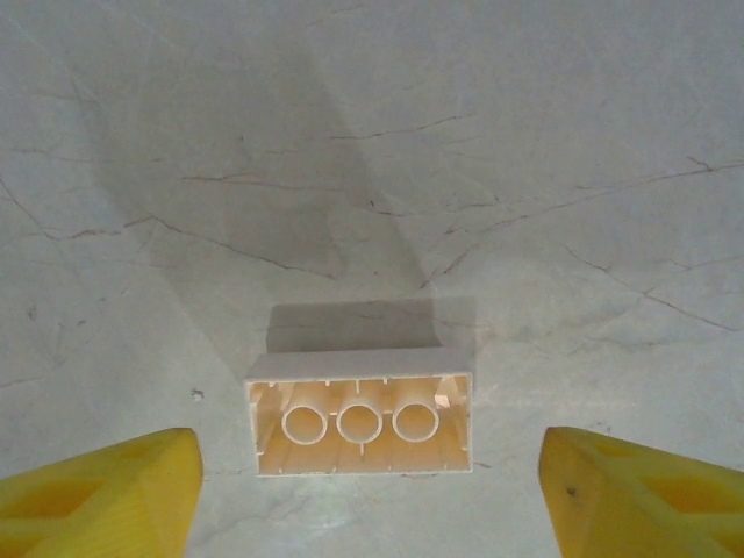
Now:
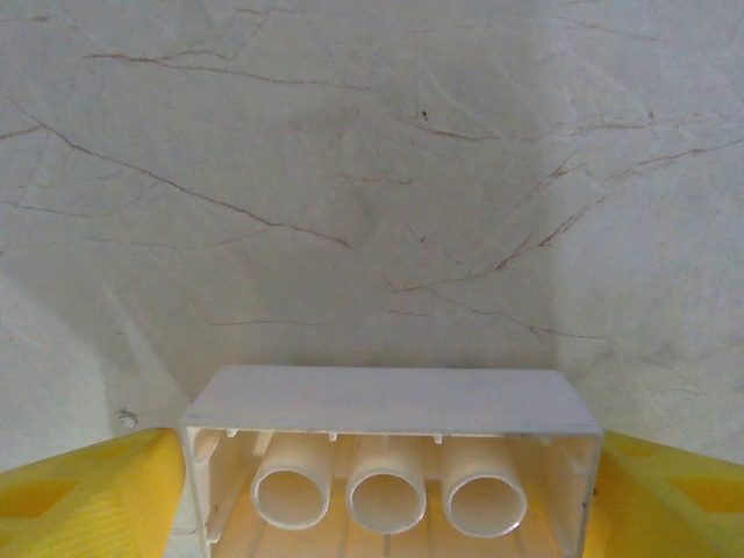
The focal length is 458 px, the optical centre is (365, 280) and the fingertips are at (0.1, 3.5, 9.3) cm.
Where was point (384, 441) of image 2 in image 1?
[357, 386]
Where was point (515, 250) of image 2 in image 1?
[429, 277]
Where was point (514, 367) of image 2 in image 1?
[437, 347]
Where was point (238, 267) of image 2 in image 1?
[268, 295]
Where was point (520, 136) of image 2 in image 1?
[426, 212]
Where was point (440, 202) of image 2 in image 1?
[384, 251]
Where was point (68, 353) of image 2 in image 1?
[160, 354]
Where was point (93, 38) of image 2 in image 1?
[184, 169]
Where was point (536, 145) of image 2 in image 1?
[435, 217]
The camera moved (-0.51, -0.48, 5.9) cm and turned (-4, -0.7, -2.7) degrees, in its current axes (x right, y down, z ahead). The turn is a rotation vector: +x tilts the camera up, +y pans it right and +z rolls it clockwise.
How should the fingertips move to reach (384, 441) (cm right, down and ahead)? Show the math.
Match in image 1: (357, 386)
Lens distortion: small
With the camera's turn undone = (357, 386) rotated by (4, 0.7, 2.7) degrees = (358, 352)
Parallax in y = 352 − 441 = -89 px
Pixels from centre = 352 − 280 = 72 px
Depth = (focal length × move down − pixels from centre × move ahead) ÷ parallax = (458 × (-0.48) − 72 × 5.9) ÷ (-89) = (-219.84 − 424.8) ÷ (-89) = -644.64 ÷ (-89) = 7.2 cm
Right of the camera = (x − centre x) × depth ÷ focal length = (384 − 365) × 7.2 ÷ 458 = 0.3 cm
Down from the camera = (y − centre y) × depth ÷ focal length = (441 − 280) × 7.2 ÷ 458 = 2.5 cm
From the fingertips = (right, down, depth) − fingertips = (0.3, 2.5, 7.2) − (0.1, 3.5, 9.3) = (0.2, -1.0, -2.1) cm
Between the fingers? maybe
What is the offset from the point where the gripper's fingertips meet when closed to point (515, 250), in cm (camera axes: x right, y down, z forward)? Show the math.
Match in image 1: (429, 277)
Lens distortion: small
With the camera's turn undone = (429, 277) rotated by (4, 0.7, 2.7) degrees = (436, 248)
Parallax in x = 436 − 515 = -79 px
Pixels from centre = 436 − 365 = 71 px
Depth = (focal length × move right − pixels from centre × move ahead) ÷ parallax = (458 × (-0.51) − 71 × 5.9) ÷ (-79) = (-233.58 − 418.9) ÷ (-79) = -652.48 ÷ (-79) = 8.3 cm
Right of the camera = (x − centre x) × depth ÷ focal length = (515 − 365) × 8.3 ÷ 458 = 2.7 cm
Down from the camera = (y − centre y) × depth ÷ focal length = (250 − 280) × 8.3 ÷ 458 = -0.5 cm
From the fingertips = (right, down, depth) − fingertips = (2.7, -0.5, 8.3) − (0.1, 3.5, 9.3) = (2.6, -4.0, -1.0) cm
Between the fingers? no
